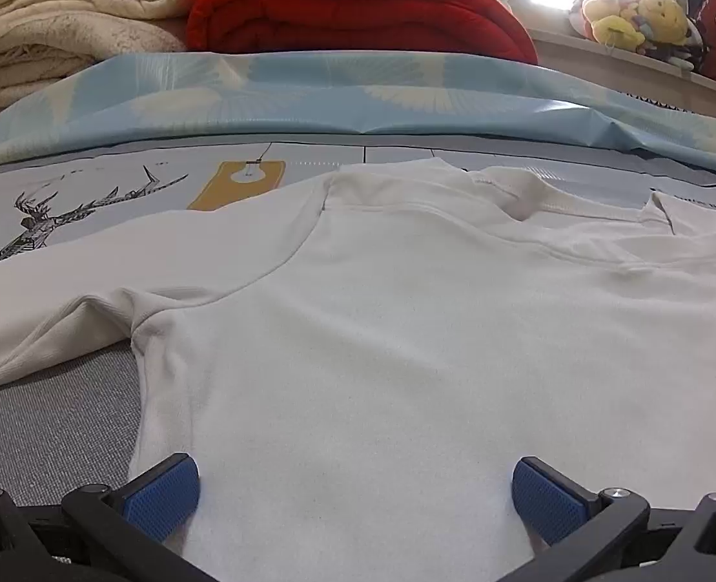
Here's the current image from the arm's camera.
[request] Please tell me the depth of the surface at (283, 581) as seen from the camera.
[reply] 11 cm
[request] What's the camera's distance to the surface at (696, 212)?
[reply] 37 cm
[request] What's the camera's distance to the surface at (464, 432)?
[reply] 16 cm
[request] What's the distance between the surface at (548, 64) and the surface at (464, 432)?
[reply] 127 cm
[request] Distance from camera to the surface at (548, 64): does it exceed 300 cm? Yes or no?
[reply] no
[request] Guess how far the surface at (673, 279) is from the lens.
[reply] 27 cm
